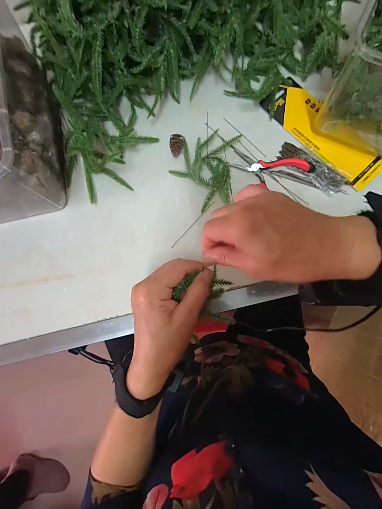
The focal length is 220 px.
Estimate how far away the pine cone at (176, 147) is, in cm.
36.8
